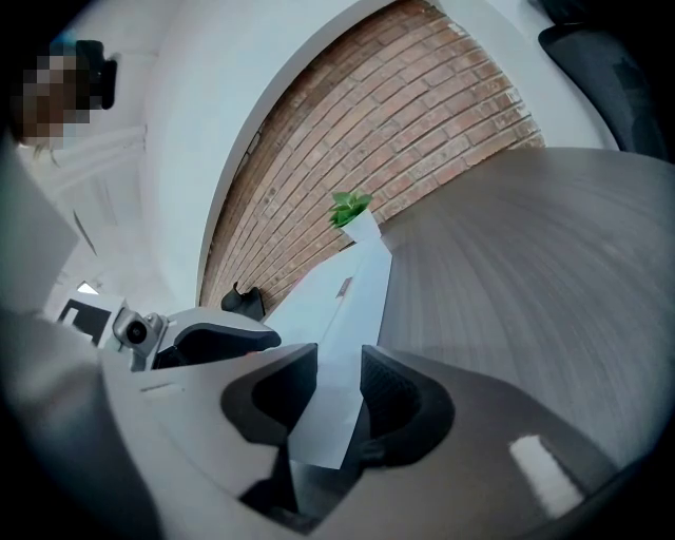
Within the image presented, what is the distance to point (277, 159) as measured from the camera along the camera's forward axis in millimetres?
603

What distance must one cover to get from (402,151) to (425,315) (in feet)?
1.807

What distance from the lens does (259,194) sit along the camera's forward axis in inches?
28.79

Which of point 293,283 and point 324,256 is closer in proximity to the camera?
point 324,256

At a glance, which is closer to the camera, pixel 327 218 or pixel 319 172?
pixel 319 172

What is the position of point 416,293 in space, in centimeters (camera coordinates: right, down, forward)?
(9.1, 3.3, 18.3)

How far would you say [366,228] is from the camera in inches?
18.06

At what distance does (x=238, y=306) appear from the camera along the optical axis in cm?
115.4

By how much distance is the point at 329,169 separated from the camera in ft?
1.858

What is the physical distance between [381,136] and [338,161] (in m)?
0.183

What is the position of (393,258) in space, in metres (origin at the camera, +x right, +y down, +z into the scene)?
(0.103, -0.016, 0.304)

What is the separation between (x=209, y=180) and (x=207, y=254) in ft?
2.659

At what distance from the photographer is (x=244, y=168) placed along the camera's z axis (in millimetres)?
672

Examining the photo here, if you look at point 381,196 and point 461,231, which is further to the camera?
point 381,196

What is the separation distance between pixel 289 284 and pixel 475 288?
1.018 meters

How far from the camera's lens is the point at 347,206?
44.1 cm

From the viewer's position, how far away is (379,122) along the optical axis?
0.422m
